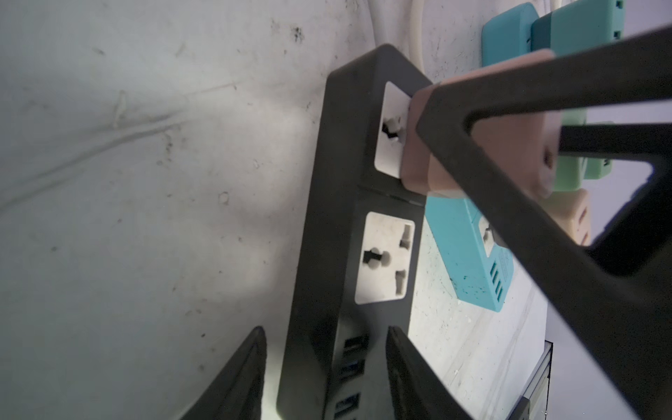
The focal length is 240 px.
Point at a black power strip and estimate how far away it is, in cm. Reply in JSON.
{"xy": [334, 384], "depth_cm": 8.8}
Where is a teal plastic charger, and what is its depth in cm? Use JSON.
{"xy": [481, 273], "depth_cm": 17.7}
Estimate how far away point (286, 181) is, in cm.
10.4
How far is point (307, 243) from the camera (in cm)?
10.7
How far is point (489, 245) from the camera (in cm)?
17.5
